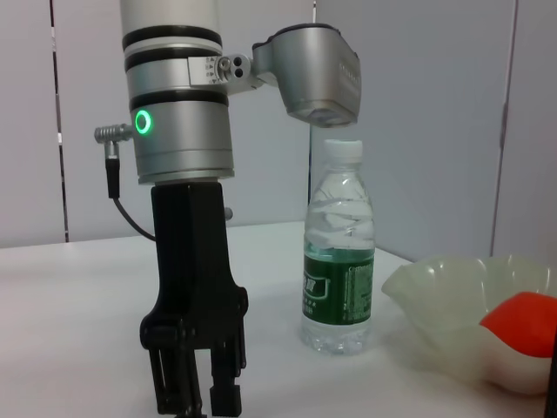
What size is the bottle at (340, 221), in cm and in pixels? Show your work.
Actual span ≈ 17.6 cm
Endpoints: (336, 354), (343, 141)
Span in the image = √((343 − 336)² + (354 − 141)²) = 213 px
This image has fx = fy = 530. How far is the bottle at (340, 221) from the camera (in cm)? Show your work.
Depth = focal length × actual span ÷ span in the image = 530 × 17.6 ÷ 213 = 43.8 cm
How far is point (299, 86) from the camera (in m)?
0.268
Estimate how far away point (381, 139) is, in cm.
75.3
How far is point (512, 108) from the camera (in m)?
0.557
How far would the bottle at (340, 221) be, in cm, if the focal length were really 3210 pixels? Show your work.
Depth = focal length × actual span ÷ span in the image = 3210 × 17.6 ÷ 213 = 265.2 cm
